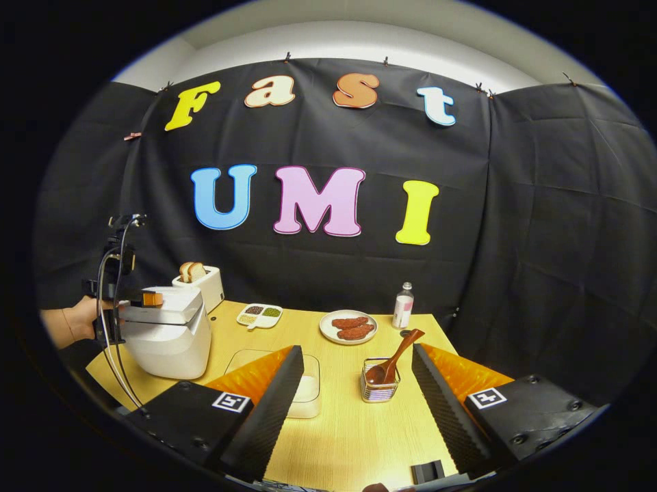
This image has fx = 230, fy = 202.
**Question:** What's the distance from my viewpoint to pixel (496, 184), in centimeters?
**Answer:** Roughly 79.5 centimeters from the viewpoint.

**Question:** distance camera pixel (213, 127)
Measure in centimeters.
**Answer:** About 74.5 centimeters.

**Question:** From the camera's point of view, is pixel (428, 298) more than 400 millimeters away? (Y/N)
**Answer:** Y

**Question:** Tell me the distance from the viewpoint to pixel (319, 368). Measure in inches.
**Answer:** That's 19.7 inches.

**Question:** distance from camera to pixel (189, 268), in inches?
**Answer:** About 26.7 inches.

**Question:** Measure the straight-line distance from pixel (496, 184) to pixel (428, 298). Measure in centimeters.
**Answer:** I get 73.0 centimeters.

